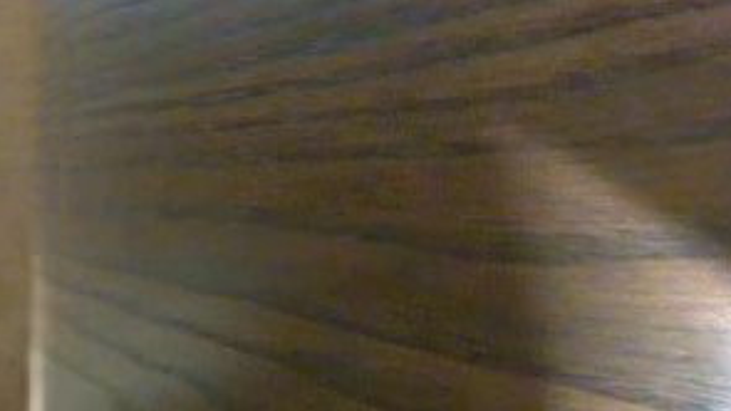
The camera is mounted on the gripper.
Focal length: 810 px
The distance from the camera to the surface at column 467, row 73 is 12.9 cm.
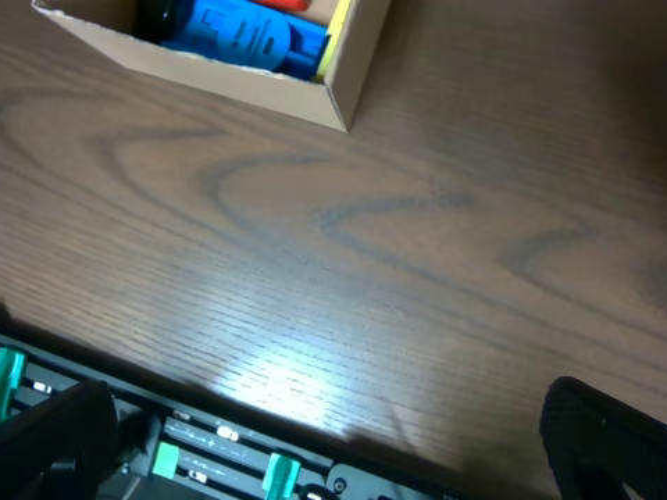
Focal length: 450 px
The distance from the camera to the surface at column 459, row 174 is 32.8 cm.
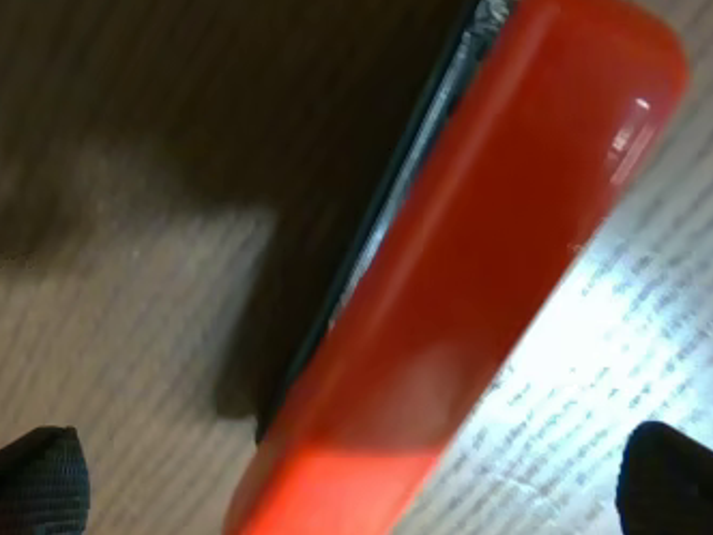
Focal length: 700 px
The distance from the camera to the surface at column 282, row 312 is 12.9 cm.
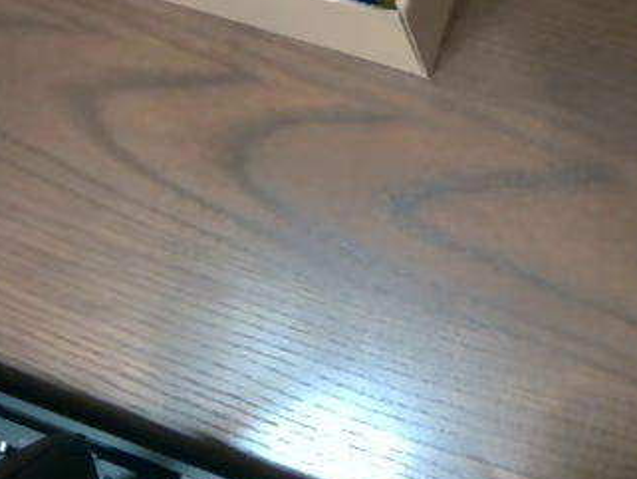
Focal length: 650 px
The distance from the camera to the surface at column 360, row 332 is 34.3 cm.
